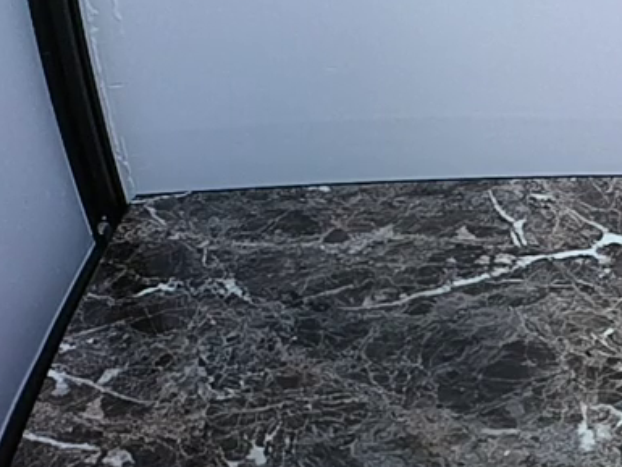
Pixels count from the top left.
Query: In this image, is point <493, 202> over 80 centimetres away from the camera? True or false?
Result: False.
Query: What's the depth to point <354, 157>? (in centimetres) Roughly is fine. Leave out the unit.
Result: 45
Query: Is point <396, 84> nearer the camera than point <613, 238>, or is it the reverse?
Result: point <613, 238>
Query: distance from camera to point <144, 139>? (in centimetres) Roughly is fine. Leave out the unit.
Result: 45
